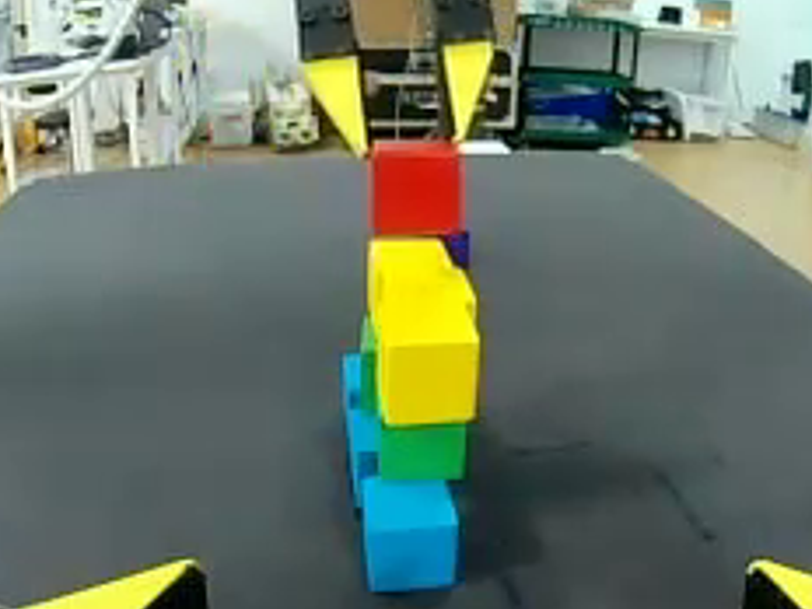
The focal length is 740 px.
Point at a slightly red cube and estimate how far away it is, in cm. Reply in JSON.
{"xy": [414, 173], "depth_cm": 25.3}
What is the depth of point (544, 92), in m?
3.998
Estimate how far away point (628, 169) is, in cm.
77.4
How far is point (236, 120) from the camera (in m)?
3.838
